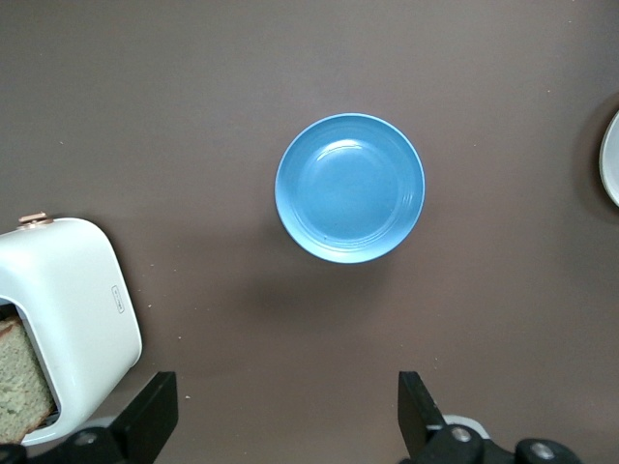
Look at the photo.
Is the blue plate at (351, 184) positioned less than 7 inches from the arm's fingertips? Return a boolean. False
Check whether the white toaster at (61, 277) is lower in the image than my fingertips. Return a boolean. False
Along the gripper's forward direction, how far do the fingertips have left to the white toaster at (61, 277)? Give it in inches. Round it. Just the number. 9
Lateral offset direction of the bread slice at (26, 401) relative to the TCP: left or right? left
